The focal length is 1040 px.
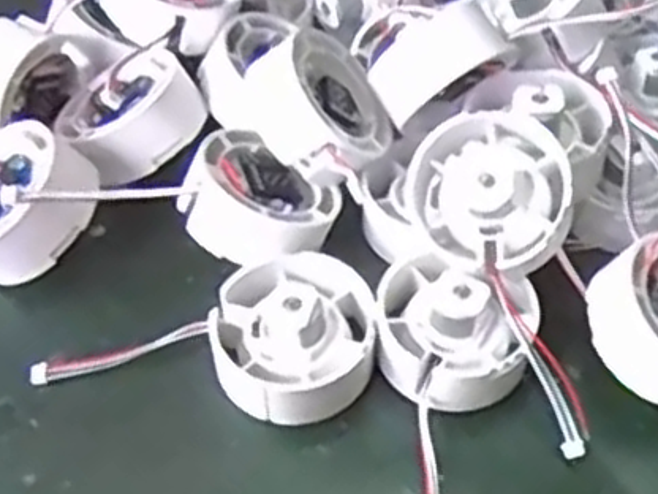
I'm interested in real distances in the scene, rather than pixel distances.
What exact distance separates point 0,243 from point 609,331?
0.676 ft

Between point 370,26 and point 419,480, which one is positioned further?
point 370,26

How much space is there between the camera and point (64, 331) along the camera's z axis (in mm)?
382

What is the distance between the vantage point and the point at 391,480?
330mm

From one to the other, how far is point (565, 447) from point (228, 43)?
201 millimetres

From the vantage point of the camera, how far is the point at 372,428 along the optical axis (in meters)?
0.344

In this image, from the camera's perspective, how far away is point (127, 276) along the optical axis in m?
0.399

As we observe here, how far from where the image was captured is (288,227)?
36.1 cm

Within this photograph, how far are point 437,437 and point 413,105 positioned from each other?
11.8 centimetres

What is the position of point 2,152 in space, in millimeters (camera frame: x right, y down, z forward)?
(-118, -34, 390)

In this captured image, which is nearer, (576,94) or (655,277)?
(655,277)

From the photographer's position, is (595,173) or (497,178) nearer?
(497,178)

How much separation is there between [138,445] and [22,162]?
0.112 metres

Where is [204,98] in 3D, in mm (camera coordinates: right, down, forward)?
(-48, -58, 412)

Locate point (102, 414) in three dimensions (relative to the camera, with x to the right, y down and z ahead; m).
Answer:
(-0.075, 0.056, 0.360)

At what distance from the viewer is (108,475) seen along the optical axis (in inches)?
13.47

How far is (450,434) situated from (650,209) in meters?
0.116

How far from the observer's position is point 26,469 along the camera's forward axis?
0.342 meters

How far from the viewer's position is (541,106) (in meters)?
0.366

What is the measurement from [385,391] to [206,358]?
2.48 inches

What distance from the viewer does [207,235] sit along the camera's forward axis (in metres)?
0.368
